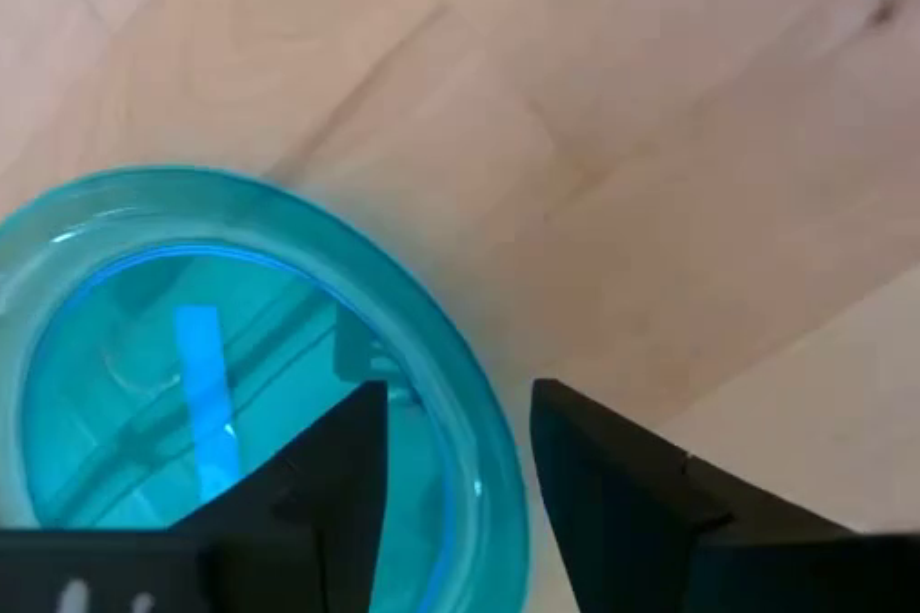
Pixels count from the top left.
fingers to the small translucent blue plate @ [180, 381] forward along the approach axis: 3.1 cm
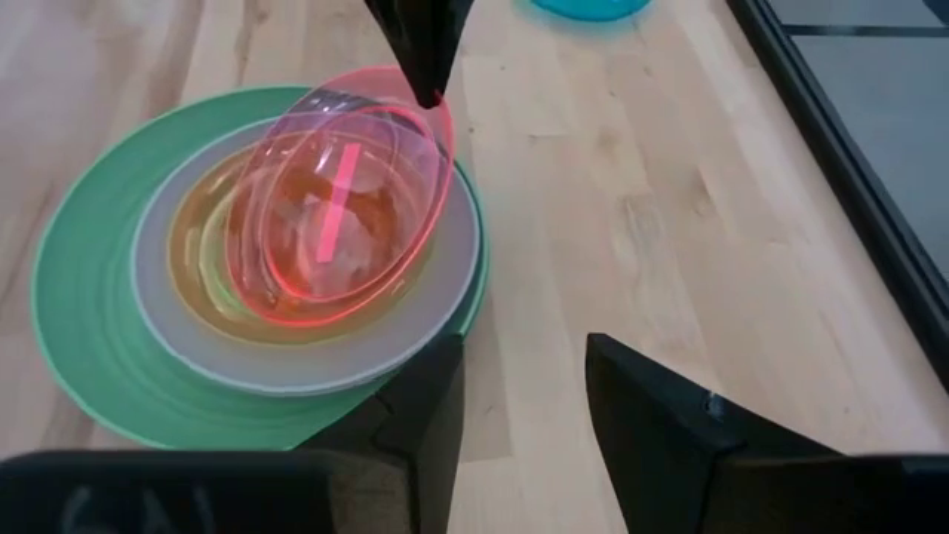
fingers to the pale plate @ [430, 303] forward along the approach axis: 15.0 cm
